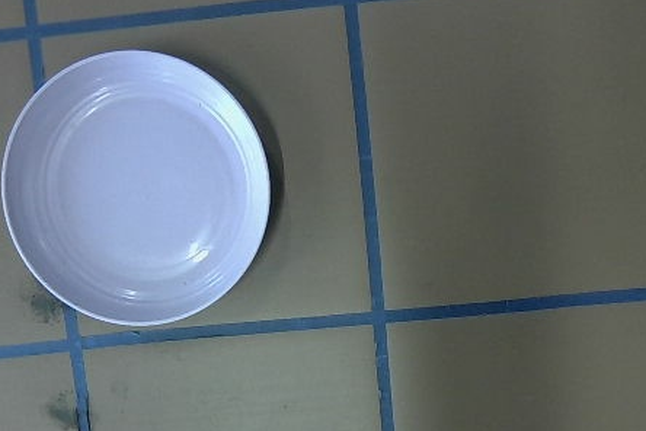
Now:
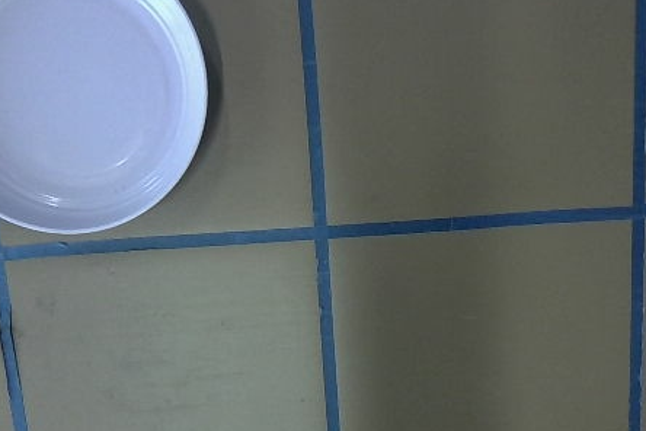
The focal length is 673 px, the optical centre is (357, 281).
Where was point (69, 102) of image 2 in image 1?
[142, 202]
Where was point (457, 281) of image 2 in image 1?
[515, 363]
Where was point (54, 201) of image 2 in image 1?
[128, 294]
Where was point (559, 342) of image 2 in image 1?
[621, 422]
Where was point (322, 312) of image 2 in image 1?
[381, 394]
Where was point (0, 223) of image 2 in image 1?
[78, 315]
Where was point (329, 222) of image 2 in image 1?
[387, 307]
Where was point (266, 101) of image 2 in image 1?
[325, 194]
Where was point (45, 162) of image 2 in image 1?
[121, 257]
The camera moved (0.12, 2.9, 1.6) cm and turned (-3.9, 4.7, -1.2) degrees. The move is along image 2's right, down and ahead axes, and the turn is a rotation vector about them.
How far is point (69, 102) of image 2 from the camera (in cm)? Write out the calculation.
In image 1: (142, 202)
Lens distortion: small
Without the rotation = (142, 202) rotated by (3.9, -4.7, 1.2) degrees = (79, 147)
Shift in y = 147 - 102 = 45 px
Pixels from centre = 147 - 281 = -134 px
Depth = (focal length × move down - pixels from centre × move ahead) / shift = (673 × 2.9 - (-134) × 1.6) / 45 = (1951.7 - (-214.4)) / 45 = 2166.1 / 45 = 48.1 cm
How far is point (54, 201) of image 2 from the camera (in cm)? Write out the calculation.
In image 1: (128, 294)
Lens distortion: small
Without the rotation = (128, 294) rotated by (3.9, -4.7, 1.2) degrees = (64, 242)
Shift in y = 242 - 201 = 41 px
Pixels from centre = 242 - 281 = -39 px
Depth = (focal length × move down - pixels from centre × move ahead) / shift = (673 × 2.9 - (-39) × 1.6) / 41 = (1951.7 - (-62.4)) / 41 = 2014.1 / 41 = 49.1 cm
